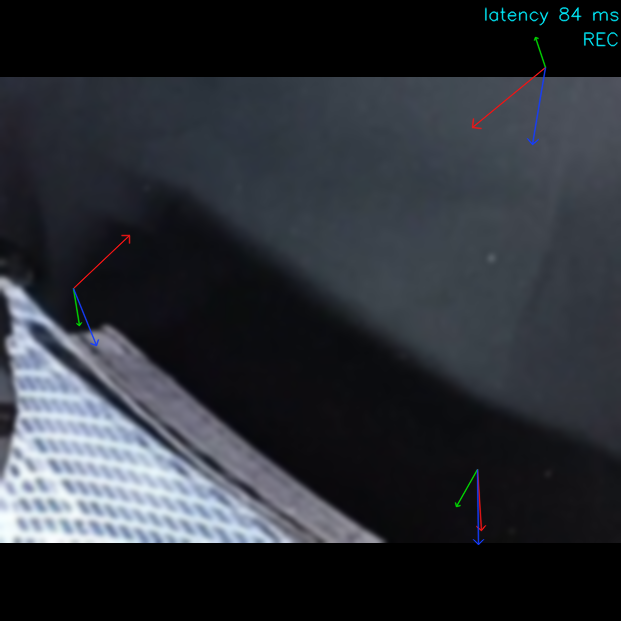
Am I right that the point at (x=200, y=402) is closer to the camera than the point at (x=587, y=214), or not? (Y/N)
N
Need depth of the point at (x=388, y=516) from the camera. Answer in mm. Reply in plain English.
The range from the camera to the point at (x=388, y=516) is 108 millimetres.
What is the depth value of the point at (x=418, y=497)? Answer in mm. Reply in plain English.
The distance between the camera and the point at (x=418, y=497) comes out to 105 millimetres.
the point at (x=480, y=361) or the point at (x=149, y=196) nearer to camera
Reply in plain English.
Checking the point at (x=480, y=361) against the point at (x=149, y=196), the one with less depth is the point at (x=480, y=361).
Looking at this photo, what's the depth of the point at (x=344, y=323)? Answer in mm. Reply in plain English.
The depth at the point at (x=344, y=323) is 107 millimetres.
